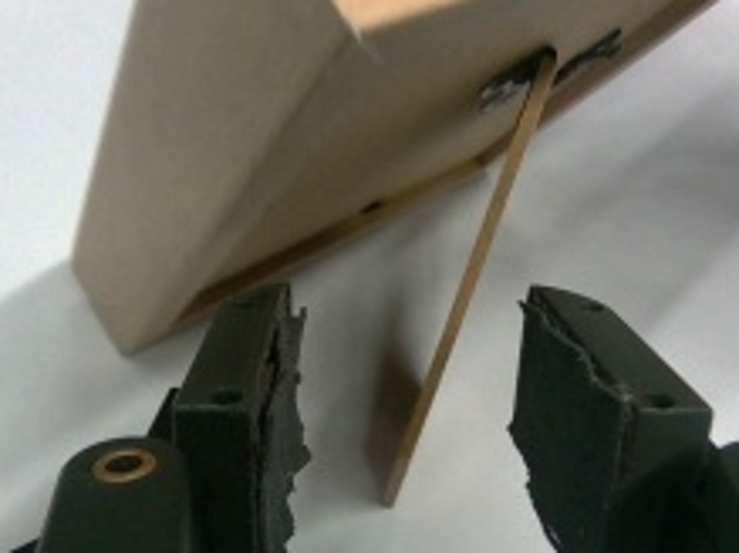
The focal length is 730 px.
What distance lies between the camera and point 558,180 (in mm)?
226

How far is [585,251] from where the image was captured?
20.9 cm

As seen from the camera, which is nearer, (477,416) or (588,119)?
(477,416)

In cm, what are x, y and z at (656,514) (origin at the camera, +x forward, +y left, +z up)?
(6.7, -2.7, -2.2)

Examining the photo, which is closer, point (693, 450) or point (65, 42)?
point (693, 450)

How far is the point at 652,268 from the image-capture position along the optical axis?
21.1 cm

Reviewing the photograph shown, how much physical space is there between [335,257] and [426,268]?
0.02 m

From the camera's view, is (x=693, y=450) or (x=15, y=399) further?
(x=15, y=399)

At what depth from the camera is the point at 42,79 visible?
0.21 m

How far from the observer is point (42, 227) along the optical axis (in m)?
0.18

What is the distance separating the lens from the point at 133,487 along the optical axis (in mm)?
65

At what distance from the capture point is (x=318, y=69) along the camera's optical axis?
7.1 centimetres

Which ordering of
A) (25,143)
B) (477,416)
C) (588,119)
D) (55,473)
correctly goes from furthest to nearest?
(588,119) → (25,143) → (477,416) → (55,473)

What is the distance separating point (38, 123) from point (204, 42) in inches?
5.22

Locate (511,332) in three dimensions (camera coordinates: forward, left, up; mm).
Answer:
(186, -36, -14)

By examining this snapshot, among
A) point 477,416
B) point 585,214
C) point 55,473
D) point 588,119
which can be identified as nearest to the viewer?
point 55,473

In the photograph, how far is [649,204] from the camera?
22.8 centimetres

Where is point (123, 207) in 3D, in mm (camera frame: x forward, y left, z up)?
(128, 43, 12)

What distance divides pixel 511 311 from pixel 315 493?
73mm

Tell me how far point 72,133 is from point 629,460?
0.579ft

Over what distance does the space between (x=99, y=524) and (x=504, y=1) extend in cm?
6.6

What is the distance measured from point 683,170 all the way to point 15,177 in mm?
200

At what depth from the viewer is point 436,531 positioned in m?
0.15
